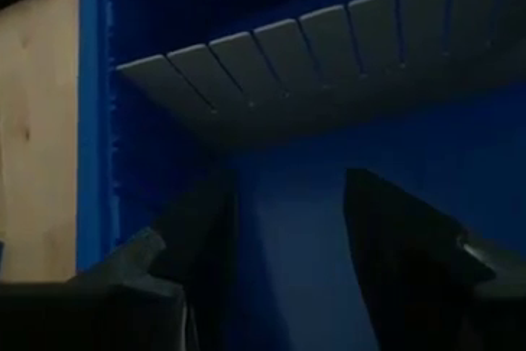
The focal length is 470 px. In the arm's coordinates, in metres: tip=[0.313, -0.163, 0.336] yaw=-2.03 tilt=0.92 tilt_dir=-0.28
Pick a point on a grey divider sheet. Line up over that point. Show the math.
Grey divider sheet: at (302, 77)
Going straight down, the gripper lands at: (346, 335)
Offset right in the picture ~ -0.008 m
Offset up in the picture ~ 0.147 m
Picture right, in the arm's axes = (cos(yaw), sin(yaw)) = (cos(-2.03), sin(-2.03)) = (-0.443, -0.896)
Picture up, in the arm's axes = (-sin(yaw), cos(yaw)) = (0.896, -0.443)
Move = offset right * picture right + offset up * picture up = -0.008 * (-0.443, -0.896) + 0.147 * (0.896, -0.443) = (0.135, -0.058) m
New position = tip + move = (0.313, -0.163) + (0.135, -0.058) = (0.448, -0.221) m
Distance to move = sqrt(0.135**2 + (-0.058)**2) = 0.147 m
Lined up before the move (within 0.02 m)? 0.147 >= 0.02, so no
